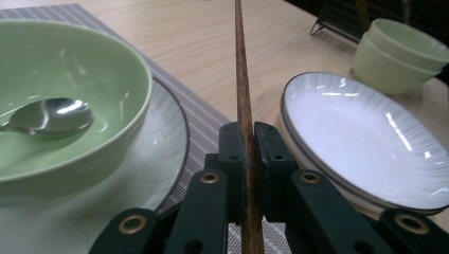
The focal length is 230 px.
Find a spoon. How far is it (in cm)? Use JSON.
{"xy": [56, 118], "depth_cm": 16.7}
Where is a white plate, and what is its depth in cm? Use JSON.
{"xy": [58, 227], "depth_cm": 13.6}
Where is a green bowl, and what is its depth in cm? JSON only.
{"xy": [65, 60], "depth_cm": 16.8}
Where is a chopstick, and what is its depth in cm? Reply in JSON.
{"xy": [251, 224], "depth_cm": 8.0}
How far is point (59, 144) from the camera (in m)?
0.17
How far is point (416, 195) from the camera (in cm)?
21.0
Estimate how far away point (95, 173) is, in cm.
12.4
